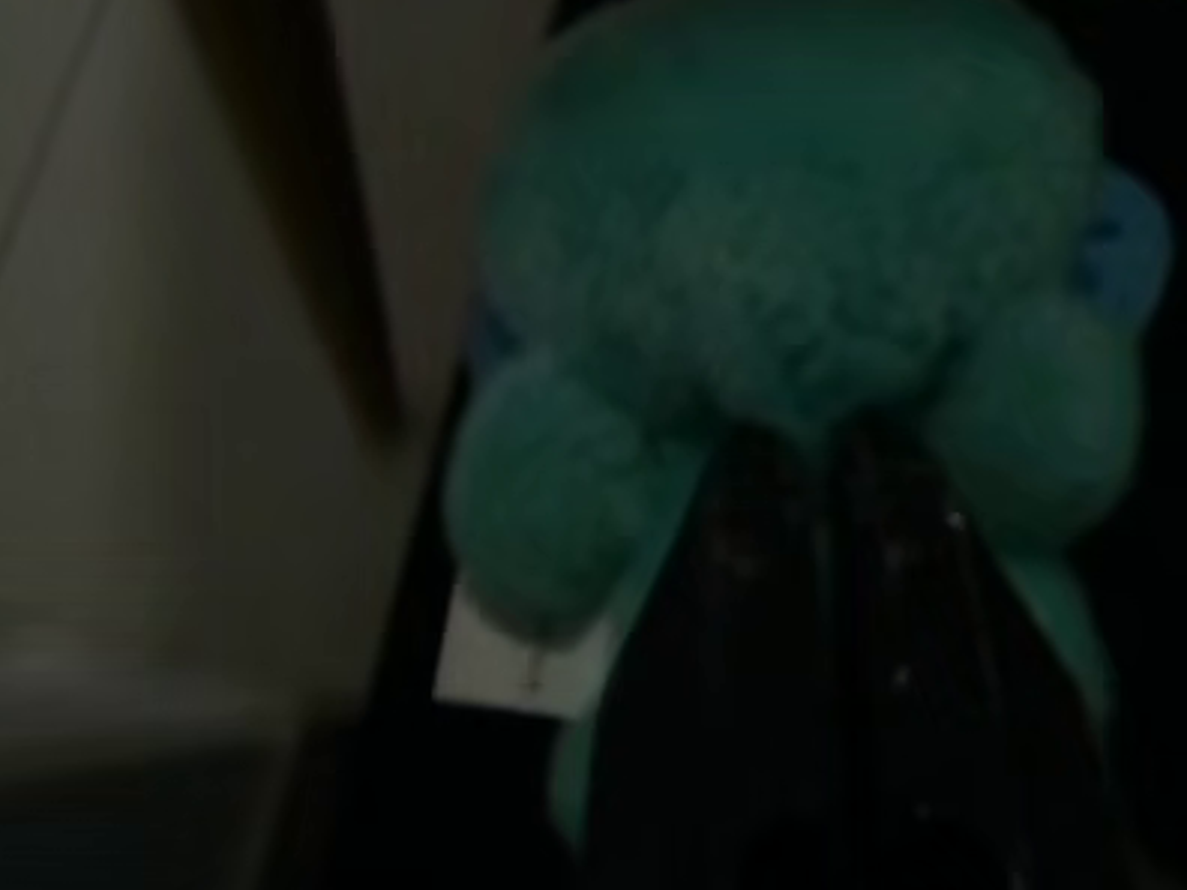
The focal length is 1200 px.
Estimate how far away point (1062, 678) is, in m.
0.08
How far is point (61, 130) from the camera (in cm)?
82.9
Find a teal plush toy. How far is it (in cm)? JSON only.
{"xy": [801, 190], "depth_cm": 10.9}
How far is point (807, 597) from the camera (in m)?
0.08
